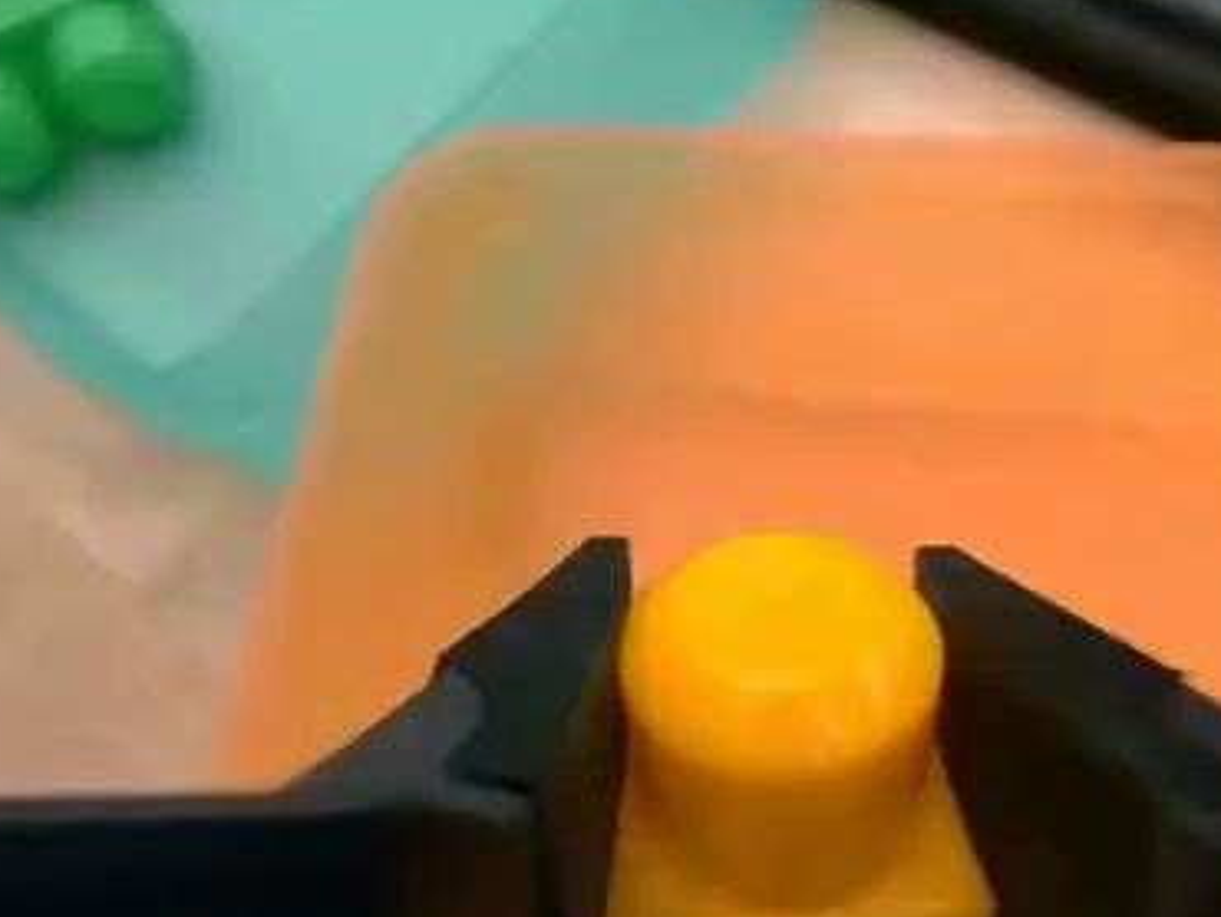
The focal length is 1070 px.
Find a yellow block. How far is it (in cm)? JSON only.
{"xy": [800, 882], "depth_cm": 7.9}
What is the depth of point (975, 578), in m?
0.10
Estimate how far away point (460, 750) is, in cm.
6.3
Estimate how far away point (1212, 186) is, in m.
0.15
